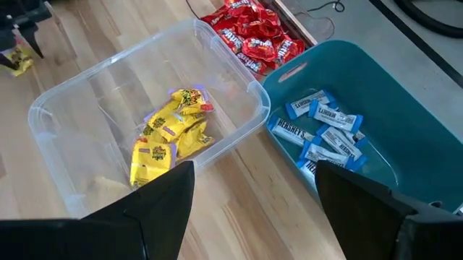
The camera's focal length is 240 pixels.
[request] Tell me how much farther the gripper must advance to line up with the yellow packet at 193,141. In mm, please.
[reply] 269
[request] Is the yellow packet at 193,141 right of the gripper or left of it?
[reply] left
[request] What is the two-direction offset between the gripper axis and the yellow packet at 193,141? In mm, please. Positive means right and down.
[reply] (-83, 102)
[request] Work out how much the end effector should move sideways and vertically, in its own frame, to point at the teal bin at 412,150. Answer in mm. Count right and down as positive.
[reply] (264, 102)
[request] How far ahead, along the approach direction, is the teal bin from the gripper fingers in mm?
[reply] 231
